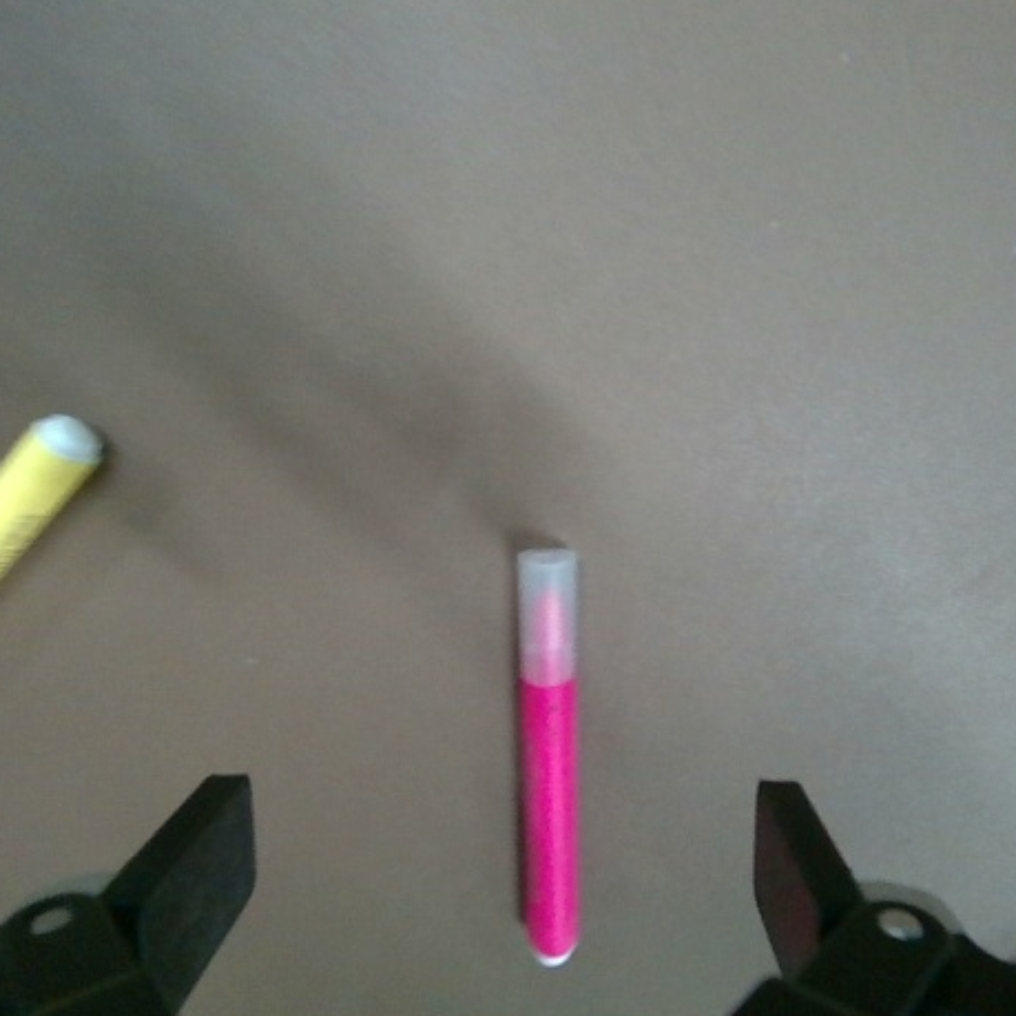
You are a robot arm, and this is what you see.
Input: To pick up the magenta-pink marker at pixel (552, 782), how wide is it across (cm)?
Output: about 1.7 cm
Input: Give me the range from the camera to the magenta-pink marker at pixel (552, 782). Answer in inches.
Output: about 9.6 in
